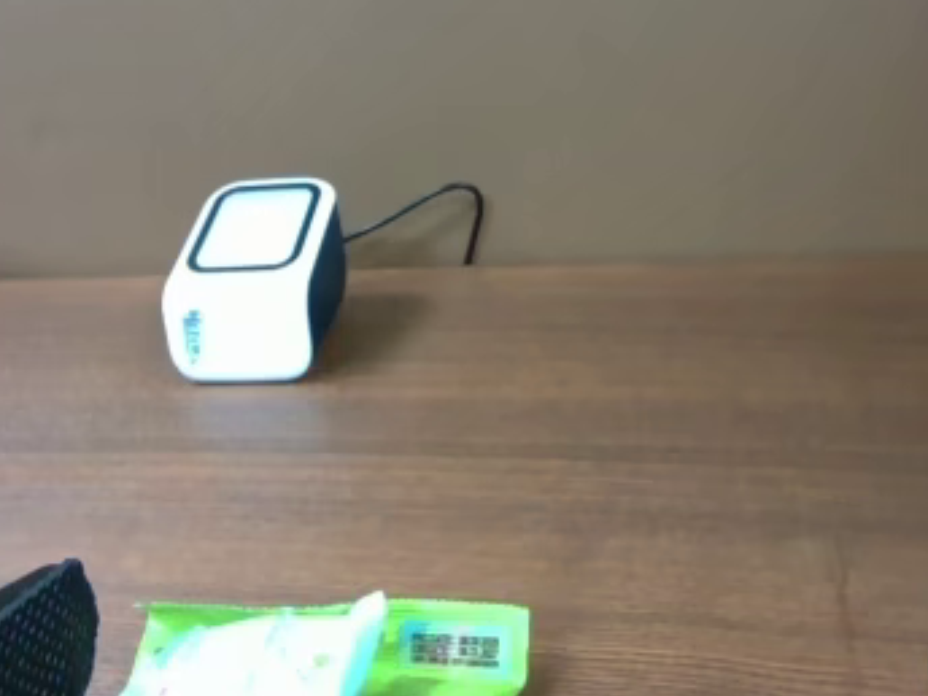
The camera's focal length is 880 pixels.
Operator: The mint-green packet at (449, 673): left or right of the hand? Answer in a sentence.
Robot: To center on the mint-green packet at (449, 673), the arm must translate left.
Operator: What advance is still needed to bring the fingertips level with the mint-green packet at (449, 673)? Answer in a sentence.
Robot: The approach-axis offset between the TCP and the mint-green packet at (449, 673) is 0.143 meters.
